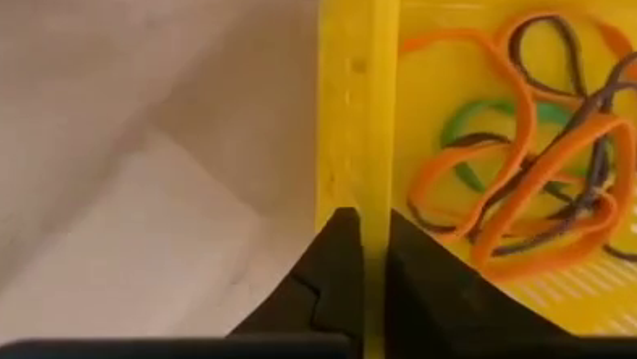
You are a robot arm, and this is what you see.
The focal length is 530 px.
The z-distance from the camera to pixel (215, 118) is 14.0 centimetres.
The z-distance from the camera to pixel (524, 86) is 15.5 centimetres.
The z-distance from the camera to pixel (154, 21) is 12.6 centimetres.
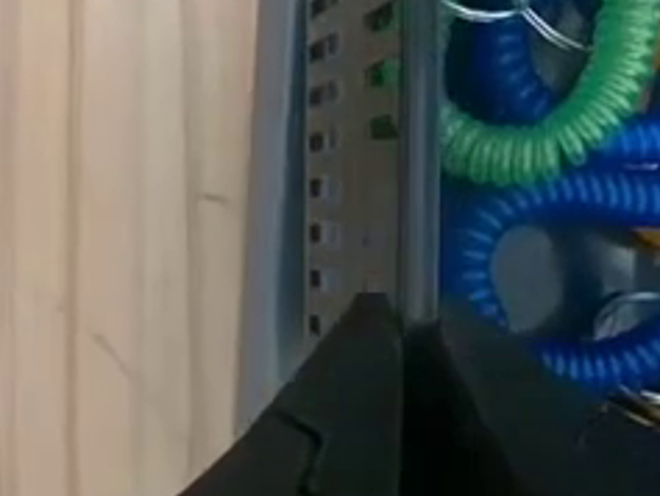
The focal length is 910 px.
The z-distance from the camera to pixel (544, 316) is 18.2 centimetres.
The z-distance from the camera to pixel (18, 330) is 27.3 centimetres.
The z-distance from the camera to pixel (466, 104) is 16.8 centimetres.
